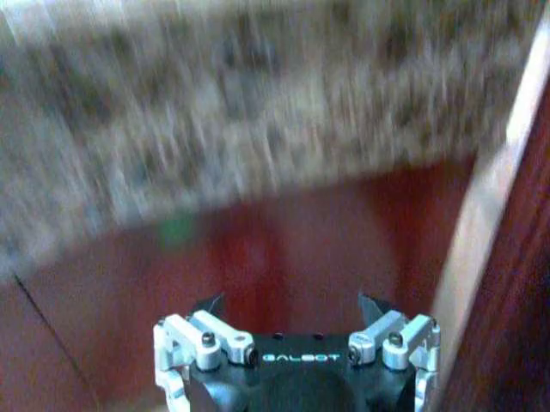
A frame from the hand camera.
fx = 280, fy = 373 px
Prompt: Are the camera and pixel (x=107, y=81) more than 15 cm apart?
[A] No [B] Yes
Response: [B] Yes

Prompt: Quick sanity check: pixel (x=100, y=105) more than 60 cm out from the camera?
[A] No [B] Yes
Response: [A] No

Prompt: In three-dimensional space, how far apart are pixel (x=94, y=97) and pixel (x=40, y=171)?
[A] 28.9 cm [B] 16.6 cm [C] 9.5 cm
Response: [C] 9.5 cm

